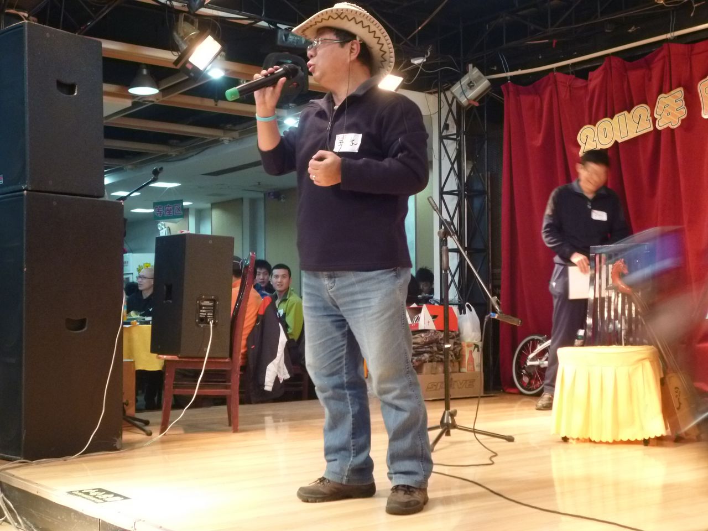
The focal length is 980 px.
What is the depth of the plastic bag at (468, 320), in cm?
788.0
